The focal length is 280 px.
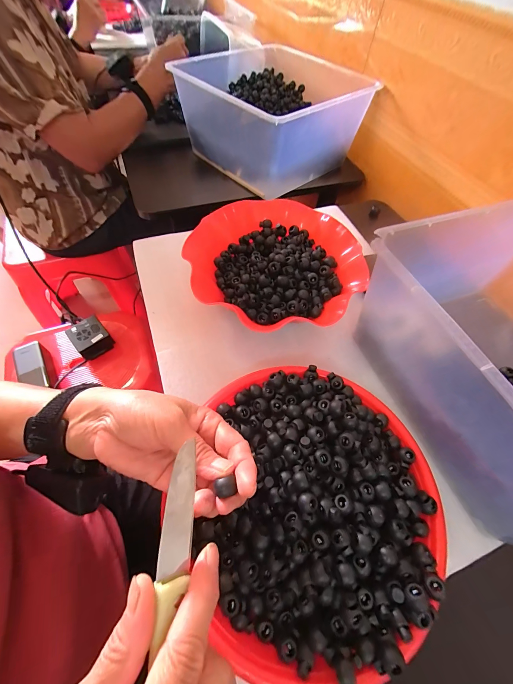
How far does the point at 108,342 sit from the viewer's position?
0.638 meters

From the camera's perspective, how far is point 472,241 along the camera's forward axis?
32.6cm

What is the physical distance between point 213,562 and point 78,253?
2.896ft

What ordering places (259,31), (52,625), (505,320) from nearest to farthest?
(52,625) < (505,320) < (259,31)

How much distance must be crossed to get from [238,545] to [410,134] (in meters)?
0.702

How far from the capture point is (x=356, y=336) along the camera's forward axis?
36.4 cm

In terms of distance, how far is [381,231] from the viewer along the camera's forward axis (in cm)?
26.5

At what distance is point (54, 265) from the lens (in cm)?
81.1

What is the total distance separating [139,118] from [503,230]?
70.5cm

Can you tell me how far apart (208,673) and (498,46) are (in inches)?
26.74

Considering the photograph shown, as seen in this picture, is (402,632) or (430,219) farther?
(430,219)

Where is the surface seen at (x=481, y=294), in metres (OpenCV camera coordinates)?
(0.343, -0.072, 0.425)

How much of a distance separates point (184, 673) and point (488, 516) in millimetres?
274

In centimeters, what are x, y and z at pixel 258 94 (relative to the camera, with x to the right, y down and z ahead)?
(0.5, -54.3, 61.1)

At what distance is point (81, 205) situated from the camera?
0.686 m

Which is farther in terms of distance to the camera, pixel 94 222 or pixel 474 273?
pixel 94 222

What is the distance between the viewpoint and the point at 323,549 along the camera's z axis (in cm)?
22.0

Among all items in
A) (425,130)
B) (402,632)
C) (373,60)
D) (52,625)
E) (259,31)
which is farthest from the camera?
(259,31)

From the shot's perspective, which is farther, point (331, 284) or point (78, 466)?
point (331, 284)

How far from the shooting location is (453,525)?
0.264 metres

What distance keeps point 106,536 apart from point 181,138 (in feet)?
2.536

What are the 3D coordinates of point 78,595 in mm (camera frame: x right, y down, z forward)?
(-164, 234, 258)

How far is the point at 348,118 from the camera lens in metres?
0.527
